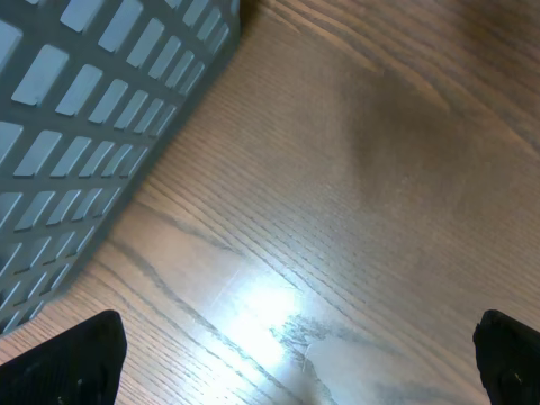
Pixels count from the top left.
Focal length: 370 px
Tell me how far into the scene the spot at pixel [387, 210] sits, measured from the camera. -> 0.279 m
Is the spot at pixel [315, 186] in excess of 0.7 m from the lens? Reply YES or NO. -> NO
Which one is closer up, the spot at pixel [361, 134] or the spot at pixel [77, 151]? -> the spot at pixel [77, 151]
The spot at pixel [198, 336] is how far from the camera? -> 0.314 m
